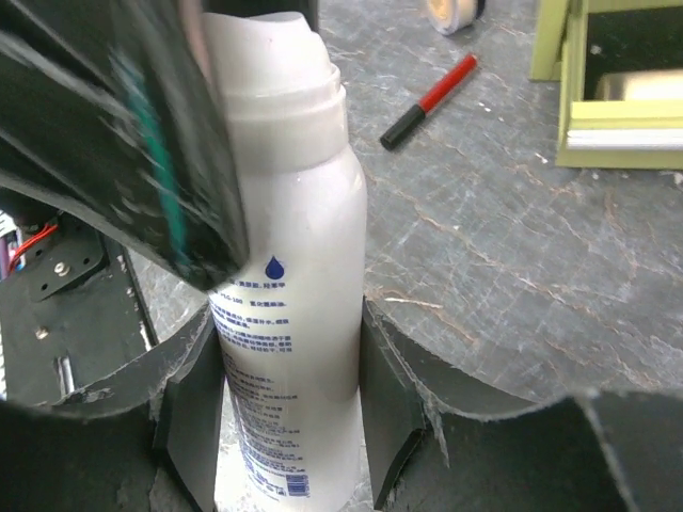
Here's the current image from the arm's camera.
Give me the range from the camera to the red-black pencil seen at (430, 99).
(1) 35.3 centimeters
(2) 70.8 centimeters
1
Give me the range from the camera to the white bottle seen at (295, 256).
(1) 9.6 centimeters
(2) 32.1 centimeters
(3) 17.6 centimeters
1
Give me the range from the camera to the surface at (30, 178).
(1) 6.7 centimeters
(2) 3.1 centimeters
1
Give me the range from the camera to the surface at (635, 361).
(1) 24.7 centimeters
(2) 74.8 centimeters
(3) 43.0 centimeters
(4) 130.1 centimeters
1
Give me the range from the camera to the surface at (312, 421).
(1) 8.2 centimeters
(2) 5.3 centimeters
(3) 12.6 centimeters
3
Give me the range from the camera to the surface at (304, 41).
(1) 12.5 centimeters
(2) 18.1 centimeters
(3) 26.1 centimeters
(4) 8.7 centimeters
4
